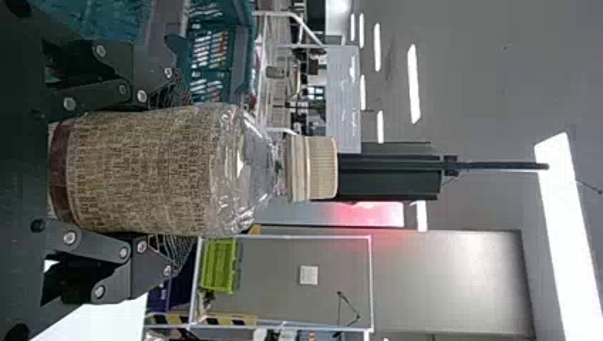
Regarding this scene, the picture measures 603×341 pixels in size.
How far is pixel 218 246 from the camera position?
6.511ft

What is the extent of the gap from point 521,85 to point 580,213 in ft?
3.636

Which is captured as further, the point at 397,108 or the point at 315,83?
the point at 315,83

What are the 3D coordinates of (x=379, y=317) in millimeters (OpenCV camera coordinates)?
(508, 1036, 2142)

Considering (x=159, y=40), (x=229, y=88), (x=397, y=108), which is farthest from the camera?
(x=397, y=108)

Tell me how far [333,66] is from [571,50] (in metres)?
1.474

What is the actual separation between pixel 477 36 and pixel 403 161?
2245 millimetres

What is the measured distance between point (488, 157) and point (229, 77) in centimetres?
269.8

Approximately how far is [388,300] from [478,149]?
1.681 m

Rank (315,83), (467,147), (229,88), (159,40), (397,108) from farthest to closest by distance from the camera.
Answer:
1. (315,83)
2. (397,108)
3. (467,147)
4. (229,88)
5. (159,40)

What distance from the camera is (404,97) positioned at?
17.742ft

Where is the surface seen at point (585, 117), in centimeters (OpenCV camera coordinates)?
(159.7, -29.8, 175.3)

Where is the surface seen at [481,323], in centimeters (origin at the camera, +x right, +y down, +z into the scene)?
(120.5, 106.1, 210.3)

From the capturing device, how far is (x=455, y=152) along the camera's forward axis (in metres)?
3.347

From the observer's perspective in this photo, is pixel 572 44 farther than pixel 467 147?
No

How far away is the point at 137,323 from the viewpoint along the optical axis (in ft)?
2.276

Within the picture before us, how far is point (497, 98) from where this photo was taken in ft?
8.641

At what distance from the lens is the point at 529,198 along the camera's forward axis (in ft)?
7.155

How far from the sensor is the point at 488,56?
281.6 centimetres

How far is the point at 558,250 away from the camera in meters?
1.814

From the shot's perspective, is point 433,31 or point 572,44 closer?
point 572,44

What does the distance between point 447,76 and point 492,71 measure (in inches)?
38.72

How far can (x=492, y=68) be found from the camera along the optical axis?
2.731m
